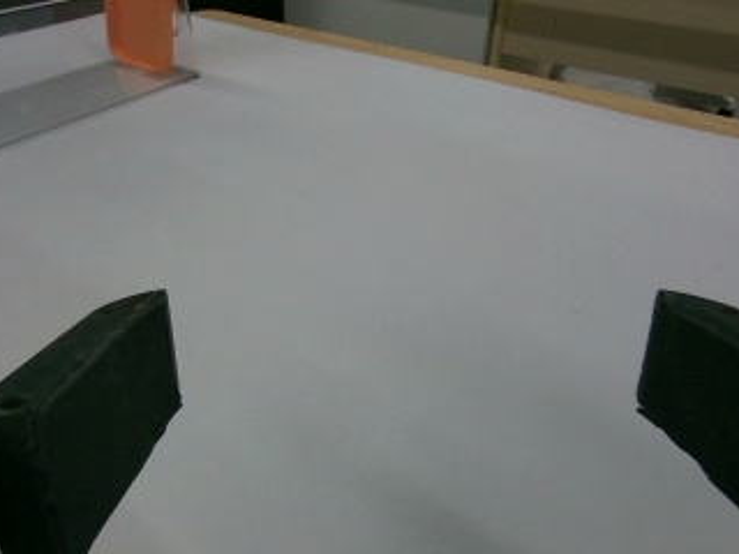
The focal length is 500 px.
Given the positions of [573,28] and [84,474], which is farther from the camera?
[573,28]

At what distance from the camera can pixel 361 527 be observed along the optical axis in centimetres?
14.2

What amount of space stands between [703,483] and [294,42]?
467 mm

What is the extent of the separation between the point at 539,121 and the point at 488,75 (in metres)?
0.156

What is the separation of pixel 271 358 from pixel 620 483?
123mm

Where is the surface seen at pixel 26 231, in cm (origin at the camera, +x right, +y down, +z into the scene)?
(-17.0, -2.2, 24.4)

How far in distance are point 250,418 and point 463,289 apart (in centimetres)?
10.4

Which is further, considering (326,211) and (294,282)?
(326,211)

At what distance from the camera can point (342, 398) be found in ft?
0.574

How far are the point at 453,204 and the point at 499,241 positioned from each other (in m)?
0.037

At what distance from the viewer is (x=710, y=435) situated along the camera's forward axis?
81 mm

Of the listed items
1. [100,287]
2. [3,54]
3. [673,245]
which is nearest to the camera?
[100,287]

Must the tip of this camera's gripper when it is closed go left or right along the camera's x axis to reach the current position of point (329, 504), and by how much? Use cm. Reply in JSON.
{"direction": "left", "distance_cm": 1.9}

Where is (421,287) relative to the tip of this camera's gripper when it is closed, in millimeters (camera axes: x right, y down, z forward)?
(15, -2, 106)

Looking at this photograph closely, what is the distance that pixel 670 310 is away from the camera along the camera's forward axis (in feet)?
0.281

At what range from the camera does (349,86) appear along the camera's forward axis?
15.50 inches

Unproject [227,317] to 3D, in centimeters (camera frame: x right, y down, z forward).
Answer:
(-5.8, 1.6, 20.3)

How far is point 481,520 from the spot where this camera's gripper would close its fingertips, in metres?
0.075

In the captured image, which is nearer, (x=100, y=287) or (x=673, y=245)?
(x=100, y=287)

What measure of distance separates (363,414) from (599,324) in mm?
104

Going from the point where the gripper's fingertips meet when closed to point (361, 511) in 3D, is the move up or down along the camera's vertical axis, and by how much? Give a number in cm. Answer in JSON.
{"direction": "down", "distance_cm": 6.2}

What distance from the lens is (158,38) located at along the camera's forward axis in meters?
0.376

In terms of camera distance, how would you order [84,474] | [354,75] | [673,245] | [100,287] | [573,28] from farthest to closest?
[573,28] → [354,75] → [673,245] → [100,287] → [84,474]

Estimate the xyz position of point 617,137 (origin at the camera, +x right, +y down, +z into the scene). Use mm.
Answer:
(162, -91, 329)

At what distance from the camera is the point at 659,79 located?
1.271 metres

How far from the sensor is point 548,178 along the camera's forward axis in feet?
0.947

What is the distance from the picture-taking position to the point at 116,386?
0.229 ft
